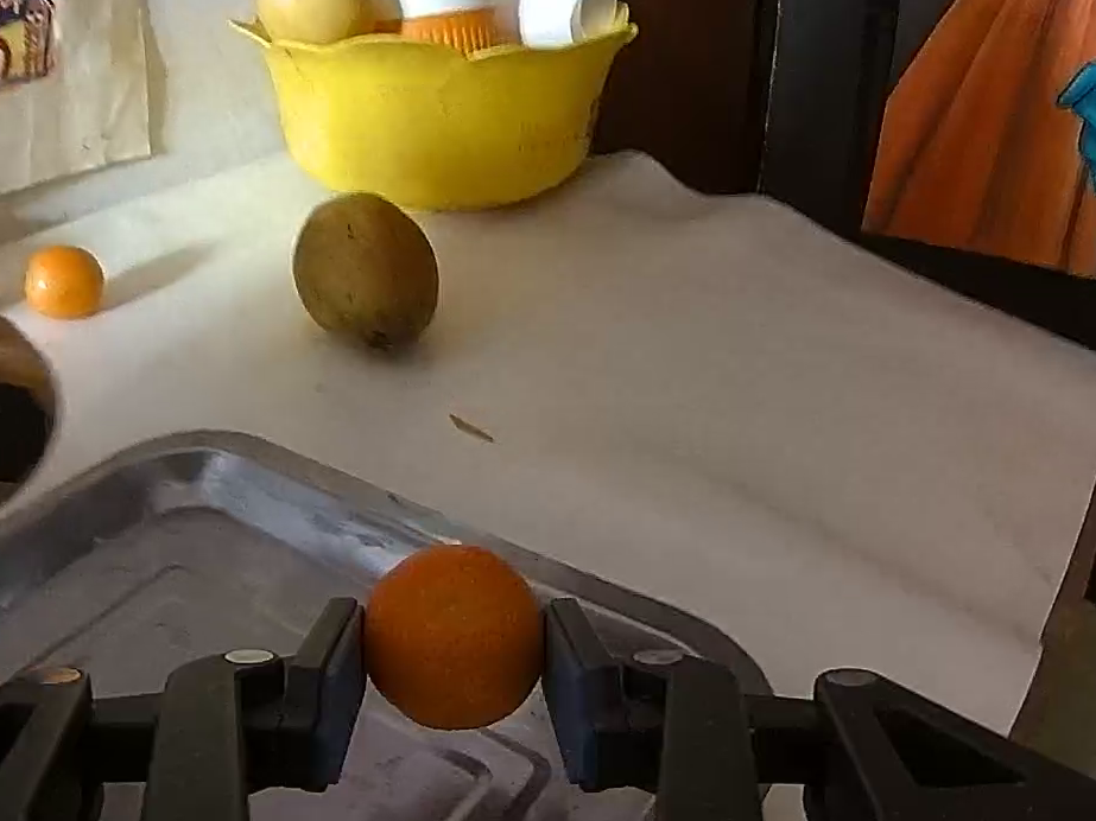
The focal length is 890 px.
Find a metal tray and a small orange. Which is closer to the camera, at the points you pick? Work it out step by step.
Metal tray: at (189, 546), depth ≈ 23.4 cm
Small orange: at (453, 627), depth ≈ 13.0 cm
Comparison: 13.0 < 23.4
Closer to the camera: small orange
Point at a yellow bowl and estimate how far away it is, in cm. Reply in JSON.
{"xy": [419, 123], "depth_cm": 39.1}
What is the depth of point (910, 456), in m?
0.274
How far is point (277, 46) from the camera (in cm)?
37.9
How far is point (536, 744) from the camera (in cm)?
17.7
